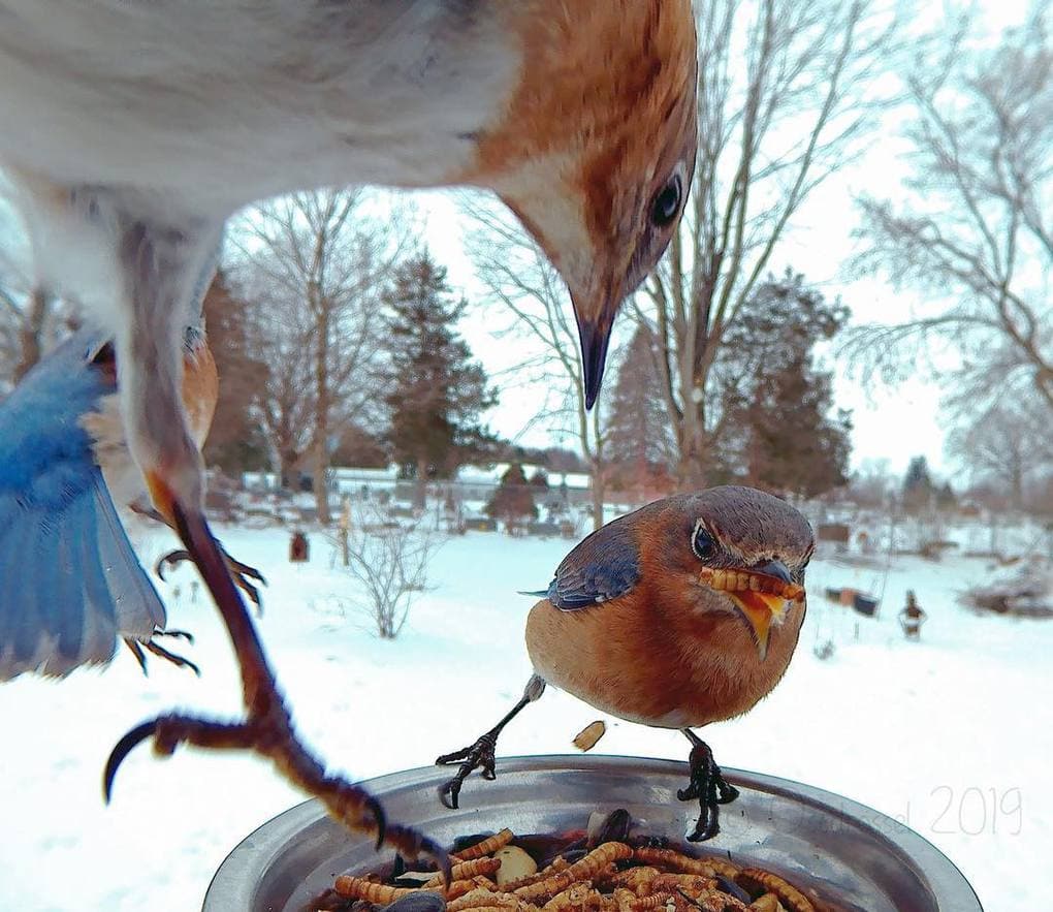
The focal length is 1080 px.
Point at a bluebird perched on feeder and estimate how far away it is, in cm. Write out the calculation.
Location: (670, 626)
Opposite edges: (452, 806), (802, 519)
Size in the image = √((802 - 452)² + (806 - 519)²) = 453 px
Physical size ≈ 9.0 cm
Distance = focal length · physical size / size in the image = 1080 · 9.0 / 453 = 21.5 cm
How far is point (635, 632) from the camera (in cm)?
21.6
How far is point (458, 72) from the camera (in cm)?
12.9
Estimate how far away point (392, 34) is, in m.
0.13
